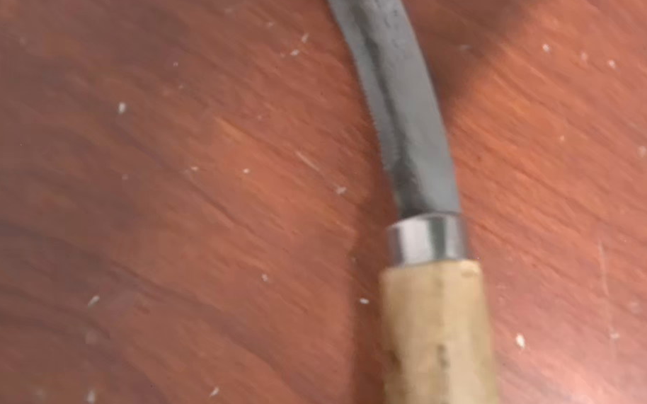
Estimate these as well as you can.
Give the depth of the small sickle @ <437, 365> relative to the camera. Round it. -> 8 centimetres
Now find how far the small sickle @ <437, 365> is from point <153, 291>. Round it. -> 6 centimetres
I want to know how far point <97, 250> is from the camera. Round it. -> 11 centimetres
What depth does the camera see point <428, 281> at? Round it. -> 9 centimetres
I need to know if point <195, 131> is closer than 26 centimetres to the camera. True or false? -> true
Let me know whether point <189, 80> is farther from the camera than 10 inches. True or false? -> false
